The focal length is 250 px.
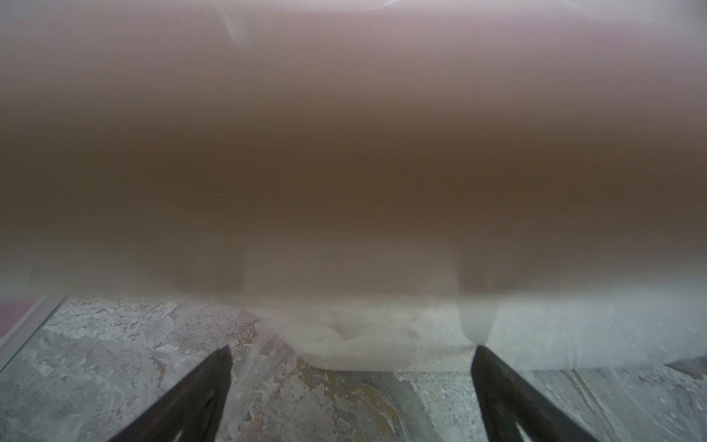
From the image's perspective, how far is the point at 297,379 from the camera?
155 mm

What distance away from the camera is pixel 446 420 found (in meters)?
0.14

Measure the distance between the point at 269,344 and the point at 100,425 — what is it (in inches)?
3.78

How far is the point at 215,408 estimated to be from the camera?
0.280 feet

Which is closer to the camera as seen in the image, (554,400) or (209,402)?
(209,402)

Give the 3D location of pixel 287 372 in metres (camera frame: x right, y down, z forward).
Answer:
(-0.040, 0.092, 0.157)

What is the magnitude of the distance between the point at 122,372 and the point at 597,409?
11.53 inches

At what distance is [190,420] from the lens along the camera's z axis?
74 mm

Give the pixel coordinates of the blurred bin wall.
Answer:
[344, 153]

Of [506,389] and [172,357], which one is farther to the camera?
[172,357]

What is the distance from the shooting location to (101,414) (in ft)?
0.47

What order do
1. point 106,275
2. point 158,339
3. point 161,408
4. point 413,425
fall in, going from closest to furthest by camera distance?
point 161,408
point 413,425
point 158,339
point 106,275

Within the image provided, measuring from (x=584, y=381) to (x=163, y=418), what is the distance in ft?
0.73

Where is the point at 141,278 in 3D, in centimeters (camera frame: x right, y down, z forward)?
(-16.2, 4.5, 19.2)

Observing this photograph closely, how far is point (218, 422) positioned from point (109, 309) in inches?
6.15

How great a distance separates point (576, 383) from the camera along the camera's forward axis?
157mm

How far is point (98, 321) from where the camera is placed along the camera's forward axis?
17.3cm

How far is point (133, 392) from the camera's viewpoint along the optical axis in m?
0.15
